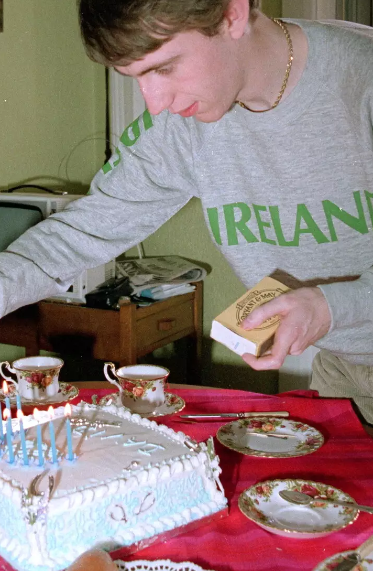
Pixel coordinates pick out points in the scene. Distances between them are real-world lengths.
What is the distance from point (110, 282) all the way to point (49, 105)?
3.69ft

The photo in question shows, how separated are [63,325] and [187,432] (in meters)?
1.52

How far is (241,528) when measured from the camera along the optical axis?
1.10m

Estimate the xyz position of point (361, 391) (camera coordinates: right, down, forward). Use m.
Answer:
(0.38, 0.23, 1.67)

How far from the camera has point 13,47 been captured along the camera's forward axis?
3.37 m

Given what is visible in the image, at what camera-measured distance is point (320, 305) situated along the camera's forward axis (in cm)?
126

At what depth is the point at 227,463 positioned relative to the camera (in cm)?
133

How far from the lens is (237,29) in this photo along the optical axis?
1.33 m

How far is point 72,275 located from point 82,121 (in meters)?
2.14

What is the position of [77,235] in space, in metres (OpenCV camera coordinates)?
(-0.25, -0.12, 1.70)

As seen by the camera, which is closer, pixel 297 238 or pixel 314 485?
pixel 314 485

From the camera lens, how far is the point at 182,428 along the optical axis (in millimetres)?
1480

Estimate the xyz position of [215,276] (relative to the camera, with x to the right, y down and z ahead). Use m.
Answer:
(0.12, -0.04, 3.15)

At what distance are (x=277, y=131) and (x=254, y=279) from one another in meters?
0.33

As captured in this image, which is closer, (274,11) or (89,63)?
(274,11)

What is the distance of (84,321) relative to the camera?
2.83 metres

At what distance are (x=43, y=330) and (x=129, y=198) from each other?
137cm

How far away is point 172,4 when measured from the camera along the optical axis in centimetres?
118

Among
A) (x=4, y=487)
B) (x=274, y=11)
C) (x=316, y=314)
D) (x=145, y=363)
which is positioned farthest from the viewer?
(x=145, y=363)

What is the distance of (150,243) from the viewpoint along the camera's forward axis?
3.47m

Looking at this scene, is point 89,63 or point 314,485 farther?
point 89,63

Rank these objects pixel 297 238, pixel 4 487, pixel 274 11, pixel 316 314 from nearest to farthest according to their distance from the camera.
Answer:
pixel 4 487 < pixel 316 314 < pixel 297 238 < pixel 274 11

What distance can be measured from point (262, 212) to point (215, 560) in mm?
753
